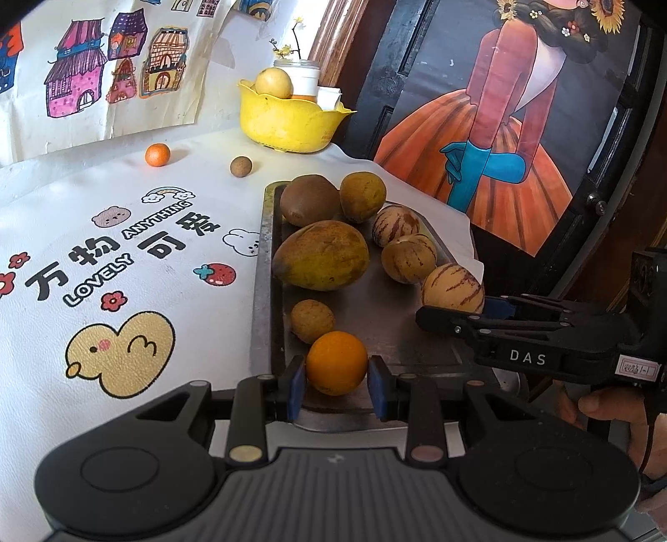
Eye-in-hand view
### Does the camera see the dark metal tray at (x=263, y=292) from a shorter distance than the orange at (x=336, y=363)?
No

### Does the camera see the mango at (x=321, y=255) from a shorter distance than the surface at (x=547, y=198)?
Yes

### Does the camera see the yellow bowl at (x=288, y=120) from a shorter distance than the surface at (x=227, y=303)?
No

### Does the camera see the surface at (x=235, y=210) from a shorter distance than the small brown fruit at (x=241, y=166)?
Yes

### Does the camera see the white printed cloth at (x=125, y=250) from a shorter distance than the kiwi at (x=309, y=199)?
Yes

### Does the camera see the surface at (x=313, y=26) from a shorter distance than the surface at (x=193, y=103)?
No

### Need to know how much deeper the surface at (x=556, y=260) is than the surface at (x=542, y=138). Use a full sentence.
The distance from the camera to the surface at (x=556, y=260) exceeds that to the surface at (x=542, y=138) by 18.7cm.

